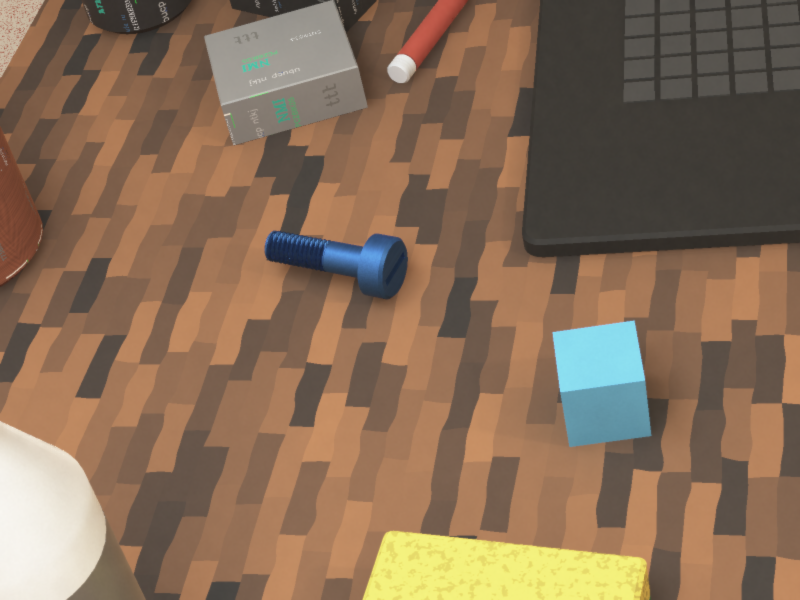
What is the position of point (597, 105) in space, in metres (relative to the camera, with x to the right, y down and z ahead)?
(0.102, -0.101, 0.871)

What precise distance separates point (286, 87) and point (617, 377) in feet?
0.956

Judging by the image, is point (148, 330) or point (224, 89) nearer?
point (148, 330)

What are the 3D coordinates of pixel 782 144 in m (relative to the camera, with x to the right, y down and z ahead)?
(0.188, -0.076, 0.823)

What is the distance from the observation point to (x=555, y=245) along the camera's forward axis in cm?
80.5

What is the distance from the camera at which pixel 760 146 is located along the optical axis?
0.825 metres

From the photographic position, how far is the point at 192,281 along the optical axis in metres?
0.847

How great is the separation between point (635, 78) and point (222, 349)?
261 mm

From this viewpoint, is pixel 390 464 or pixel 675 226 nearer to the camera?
pixel 390 464

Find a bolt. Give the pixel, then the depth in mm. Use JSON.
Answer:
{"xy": [346, 259], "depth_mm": 806}

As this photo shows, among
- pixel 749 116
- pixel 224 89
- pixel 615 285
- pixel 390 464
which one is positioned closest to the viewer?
pixel 390 464

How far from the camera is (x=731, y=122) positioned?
33.15 inches

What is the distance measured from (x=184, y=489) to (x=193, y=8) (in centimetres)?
38.4

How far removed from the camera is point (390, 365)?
30.72 inches

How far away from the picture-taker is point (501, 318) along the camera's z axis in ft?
2.589

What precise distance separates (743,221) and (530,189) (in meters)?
0.108

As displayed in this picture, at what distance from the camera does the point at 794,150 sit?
819 mm

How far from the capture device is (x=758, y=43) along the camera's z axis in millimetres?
882

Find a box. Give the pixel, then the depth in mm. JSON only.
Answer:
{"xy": [285, 72], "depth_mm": 911}
